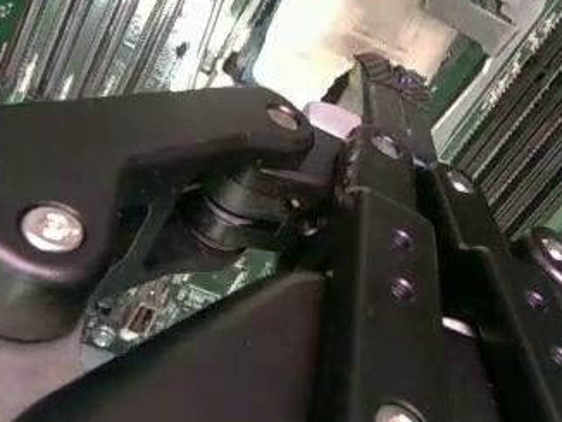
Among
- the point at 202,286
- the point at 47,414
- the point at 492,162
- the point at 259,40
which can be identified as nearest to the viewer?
the point at 47,414

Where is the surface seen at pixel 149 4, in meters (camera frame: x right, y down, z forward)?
(-0.033, -0.052, 0.170)

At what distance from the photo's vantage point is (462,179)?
12.8cm

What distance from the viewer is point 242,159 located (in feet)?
0.336

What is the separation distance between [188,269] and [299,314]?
0.099 ft

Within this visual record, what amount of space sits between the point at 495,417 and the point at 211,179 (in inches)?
2.04

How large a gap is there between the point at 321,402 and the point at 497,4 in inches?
5.11

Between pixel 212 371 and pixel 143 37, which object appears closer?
pixel 212 371

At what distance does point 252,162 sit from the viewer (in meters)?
0.105

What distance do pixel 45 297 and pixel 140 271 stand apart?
0.032m

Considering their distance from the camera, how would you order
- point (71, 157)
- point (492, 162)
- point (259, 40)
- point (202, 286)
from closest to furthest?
point (71, 157), point (259, 40), point (492, 162), point (202, 286)

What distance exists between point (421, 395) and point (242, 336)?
20 mm

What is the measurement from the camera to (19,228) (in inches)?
2.71

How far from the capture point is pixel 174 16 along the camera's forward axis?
0.172m

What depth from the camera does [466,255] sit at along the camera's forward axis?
103 millimetres

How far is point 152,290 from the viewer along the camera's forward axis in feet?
0.748

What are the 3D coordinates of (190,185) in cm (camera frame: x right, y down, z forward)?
(-1.4, -0.4, 10.6)

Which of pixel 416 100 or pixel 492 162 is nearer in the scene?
pixel 416 100

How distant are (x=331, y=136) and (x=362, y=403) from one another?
0.071 meters

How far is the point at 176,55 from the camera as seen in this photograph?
0.179m

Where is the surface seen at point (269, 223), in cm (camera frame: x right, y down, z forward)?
(-0.2, 0.2, 11.2)

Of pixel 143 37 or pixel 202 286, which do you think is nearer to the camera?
pixel 143 37

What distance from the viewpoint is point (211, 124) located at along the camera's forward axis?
0.101 m
